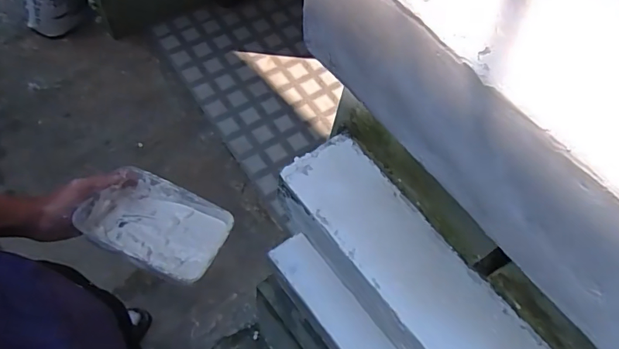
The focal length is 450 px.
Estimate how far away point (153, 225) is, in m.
0.546
